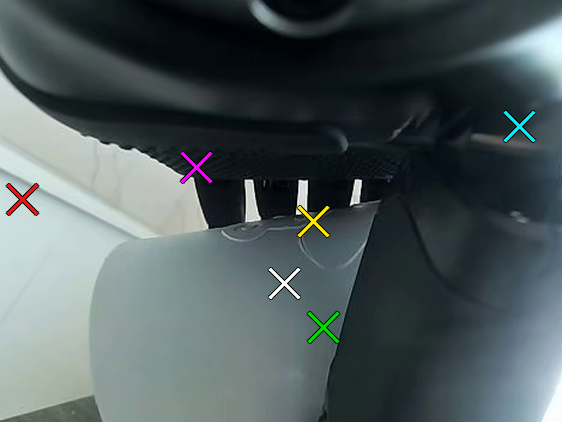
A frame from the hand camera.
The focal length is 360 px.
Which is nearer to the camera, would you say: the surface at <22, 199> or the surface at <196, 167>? the surface at <196, 167>
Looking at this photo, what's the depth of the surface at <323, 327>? 8.7 cm
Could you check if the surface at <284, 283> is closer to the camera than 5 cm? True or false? false
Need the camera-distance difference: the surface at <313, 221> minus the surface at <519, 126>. 4.5 cm
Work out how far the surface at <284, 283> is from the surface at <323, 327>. 1.5 cm
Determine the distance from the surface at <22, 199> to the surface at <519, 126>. 97.4 cm
